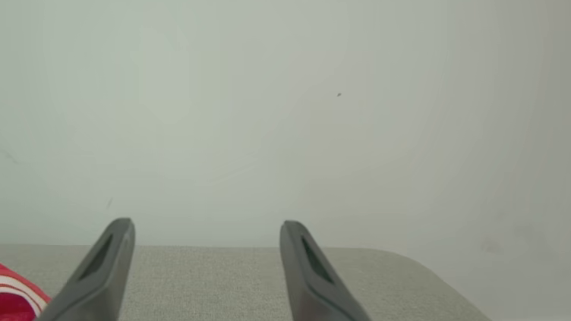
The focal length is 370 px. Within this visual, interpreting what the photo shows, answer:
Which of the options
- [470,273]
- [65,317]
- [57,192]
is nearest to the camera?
[65,317]

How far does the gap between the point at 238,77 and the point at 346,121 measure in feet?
0.65

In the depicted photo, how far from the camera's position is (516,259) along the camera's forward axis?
2.702 feet

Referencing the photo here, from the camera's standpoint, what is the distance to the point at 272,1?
24.28 inches

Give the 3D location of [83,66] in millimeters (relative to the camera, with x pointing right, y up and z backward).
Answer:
(-317, 151, -563)

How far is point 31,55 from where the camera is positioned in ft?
1.78

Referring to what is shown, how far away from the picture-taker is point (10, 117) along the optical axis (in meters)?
0.55

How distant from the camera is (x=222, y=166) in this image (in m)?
0.64

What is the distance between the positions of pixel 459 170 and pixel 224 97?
445 millimetres

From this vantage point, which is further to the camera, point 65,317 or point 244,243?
point 244,243

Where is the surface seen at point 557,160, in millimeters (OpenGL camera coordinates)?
(497, -4, -790)

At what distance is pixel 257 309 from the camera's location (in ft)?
1.15

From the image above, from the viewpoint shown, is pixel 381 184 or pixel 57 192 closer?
pixel 57 192

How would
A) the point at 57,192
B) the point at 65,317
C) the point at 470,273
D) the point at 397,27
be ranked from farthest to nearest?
1. the point at 470,273
2. the point at 397,27
3. the point at 57,192
4. the point at 65,317

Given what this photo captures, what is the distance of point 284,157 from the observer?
2.187ft

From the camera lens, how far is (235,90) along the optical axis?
62.6cm

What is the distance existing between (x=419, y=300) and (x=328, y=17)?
44.0cm

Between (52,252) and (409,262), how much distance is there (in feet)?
1.55

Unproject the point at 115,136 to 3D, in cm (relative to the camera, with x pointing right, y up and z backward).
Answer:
(-28.1, 4.3, -59.2)

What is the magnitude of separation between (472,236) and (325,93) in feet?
1.35

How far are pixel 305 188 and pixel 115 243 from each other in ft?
1.97

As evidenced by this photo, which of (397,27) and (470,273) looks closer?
(397,27)

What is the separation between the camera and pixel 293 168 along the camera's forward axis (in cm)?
67.4
